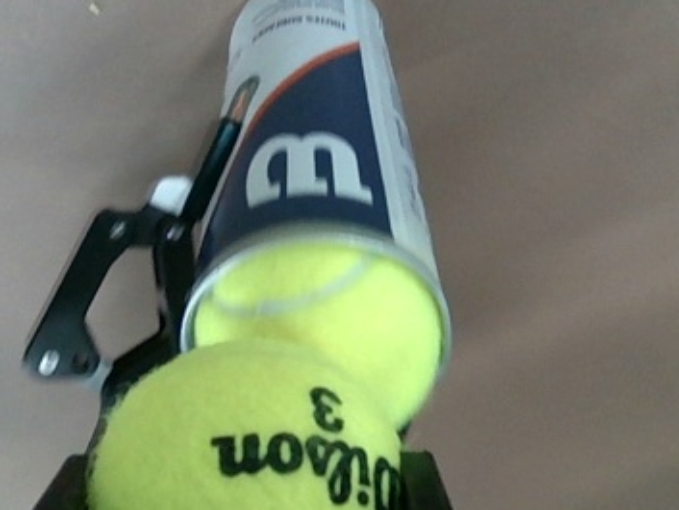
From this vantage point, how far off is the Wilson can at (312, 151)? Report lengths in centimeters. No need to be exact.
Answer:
22 centimeters
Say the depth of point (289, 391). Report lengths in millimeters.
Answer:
140 millimeters
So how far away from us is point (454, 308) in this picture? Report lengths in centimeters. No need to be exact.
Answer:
49 centimeters
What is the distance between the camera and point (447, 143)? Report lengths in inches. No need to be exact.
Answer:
16 inches
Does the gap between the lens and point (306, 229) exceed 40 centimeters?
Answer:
no
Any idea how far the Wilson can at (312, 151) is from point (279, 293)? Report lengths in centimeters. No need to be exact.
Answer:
5 centimeters
